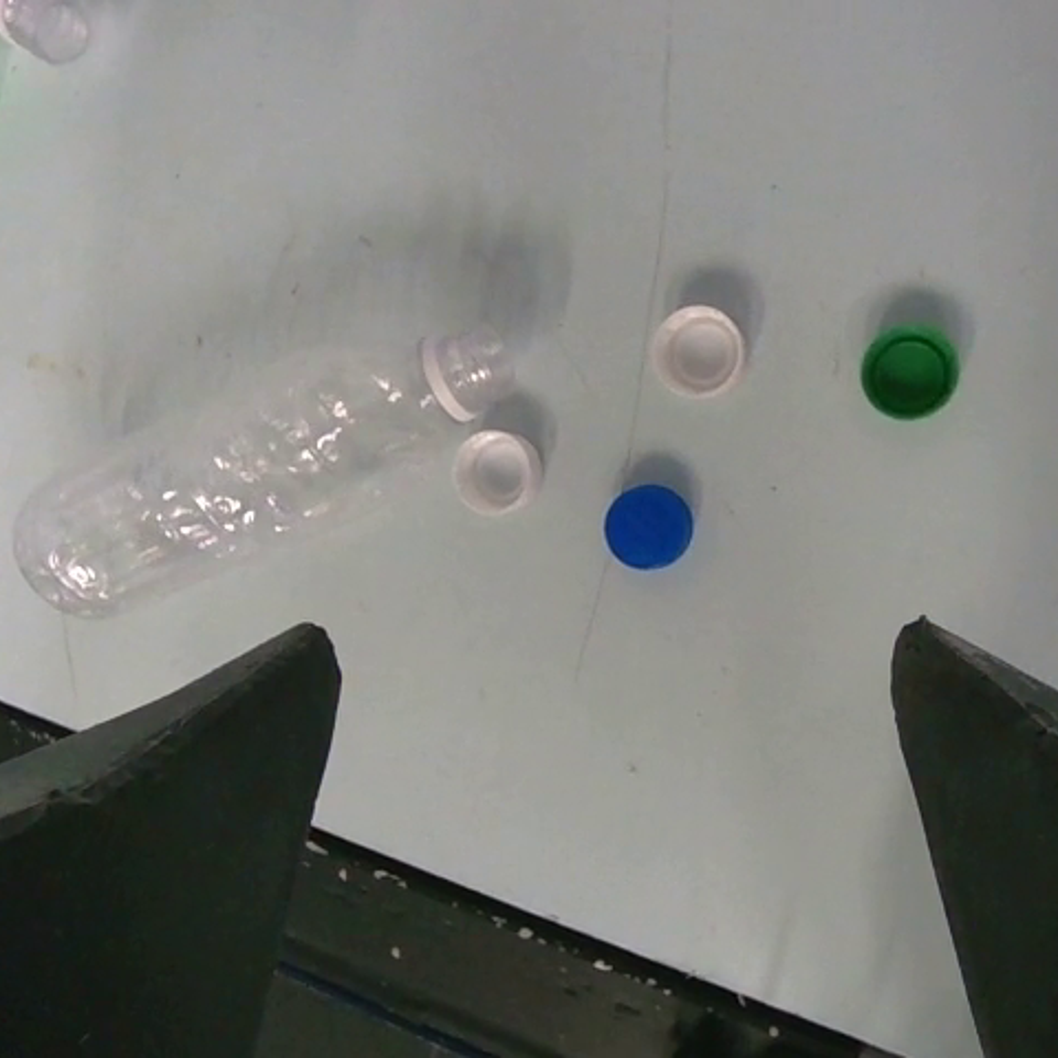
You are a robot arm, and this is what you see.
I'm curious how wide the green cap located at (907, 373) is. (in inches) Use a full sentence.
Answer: The physical width of the green cap located at (907, 373) comes out to 1.2 in.
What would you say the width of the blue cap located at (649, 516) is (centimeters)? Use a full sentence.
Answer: The estimated width of the blue cap located at (649, 516) is 3.1 cm.
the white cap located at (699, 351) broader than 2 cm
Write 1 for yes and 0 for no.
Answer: 1
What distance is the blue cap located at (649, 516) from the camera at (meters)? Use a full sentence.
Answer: The camera is separated from the blue cap located at (649, 516) by 0.335 m.
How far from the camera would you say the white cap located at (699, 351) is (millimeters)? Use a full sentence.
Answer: Along the camera's viewing axis, the white cap located at (699, 351) is 329 mm out.
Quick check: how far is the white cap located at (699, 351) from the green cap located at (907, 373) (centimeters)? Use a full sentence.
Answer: Going straight from the white cap located at (699, 351) to the green cap located at (907, 373) covers 7.0 cm.
